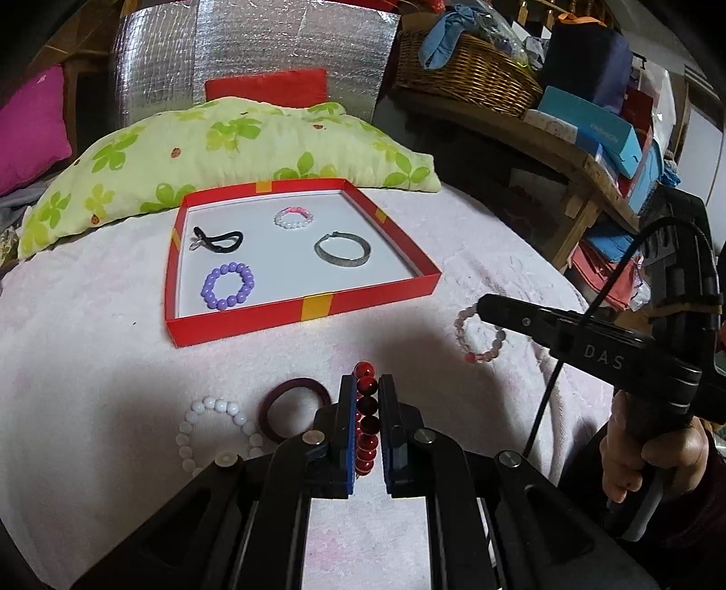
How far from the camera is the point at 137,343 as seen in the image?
185mm

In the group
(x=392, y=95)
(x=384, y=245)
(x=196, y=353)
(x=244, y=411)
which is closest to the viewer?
(x=244, y=411)

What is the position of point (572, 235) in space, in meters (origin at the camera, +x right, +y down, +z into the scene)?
(0.562, -0.203, 0.569)

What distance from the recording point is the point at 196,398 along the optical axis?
0.17 m

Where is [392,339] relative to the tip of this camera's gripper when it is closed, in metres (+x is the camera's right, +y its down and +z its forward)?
(0.027, -0.010, 0.117)

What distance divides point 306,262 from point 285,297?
58mm

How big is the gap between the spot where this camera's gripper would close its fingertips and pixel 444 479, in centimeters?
7.7

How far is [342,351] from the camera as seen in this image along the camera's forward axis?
228 mm

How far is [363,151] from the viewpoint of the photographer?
461 millimetres

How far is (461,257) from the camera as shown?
39.5 centimetres

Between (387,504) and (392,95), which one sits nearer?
(387,504)

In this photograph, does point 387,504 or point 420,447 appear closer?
point 420,447

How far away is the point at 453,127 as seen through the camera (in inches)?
38.88

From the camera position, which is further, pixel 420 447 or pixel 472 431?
pixel 472 431

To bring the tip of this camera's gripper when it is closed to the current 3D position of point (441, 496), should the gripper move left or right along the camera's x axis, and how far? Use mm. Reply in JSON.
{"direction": "right", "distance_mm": 18}

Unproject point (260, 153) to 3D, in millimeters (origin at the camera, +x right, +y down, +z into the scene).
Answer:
(-167, -259, 380)

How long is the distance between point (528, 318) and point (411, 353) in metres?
0.12

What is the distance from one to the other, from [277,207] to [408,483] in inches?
15.40

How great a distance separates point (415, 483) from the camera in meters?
0.06

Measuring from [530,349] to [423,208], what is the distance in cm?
34.0

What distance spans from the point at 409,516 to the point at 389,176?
53.8 cm

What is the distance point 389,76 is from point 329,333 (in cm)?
105.8

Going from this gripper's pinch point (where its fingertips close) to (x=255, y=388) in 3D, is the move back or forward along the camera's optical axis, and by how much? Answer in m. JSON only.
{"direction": "forward", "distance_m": 0.058}

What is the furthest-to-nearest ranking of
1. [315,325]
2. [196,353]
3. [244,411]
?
[315,325]
[196,353]
[244,411]

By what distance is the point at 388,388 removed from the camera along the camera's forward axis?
0.348 feet

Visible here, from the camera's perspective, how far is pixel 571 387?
10.12 inches

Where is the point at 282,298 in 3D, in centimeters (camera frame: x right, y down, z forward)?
(-7.4, -1.2, 25.1)
